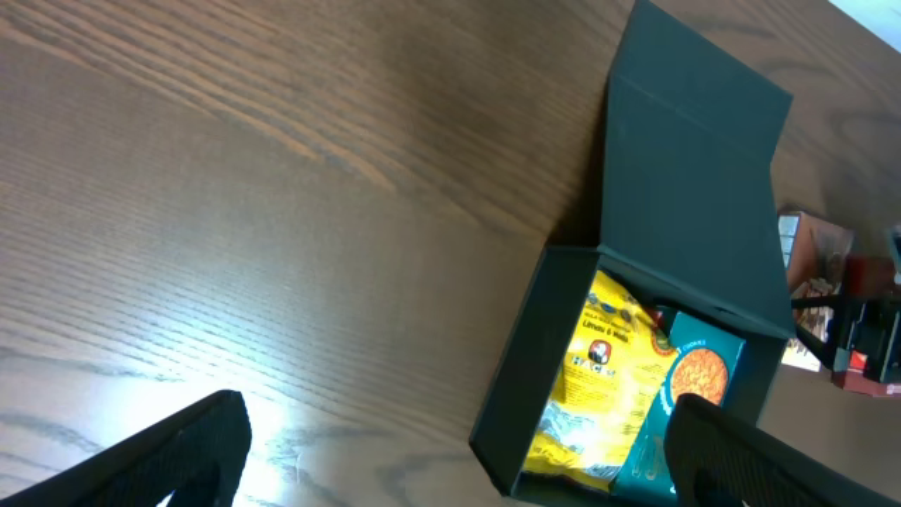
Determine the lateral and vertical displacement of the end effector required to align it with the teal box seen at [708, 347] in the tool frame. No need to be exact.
The alignment correction needed for the teal box seen at [708, 347] in the tool frame is 22 cm to the right and 17 cm down.

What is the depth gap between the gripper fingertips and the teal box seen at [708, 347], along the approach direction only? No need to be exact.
Along the tool axis, the teal box seen at [708, 347] sits beyond the tool tip by 24 cm.

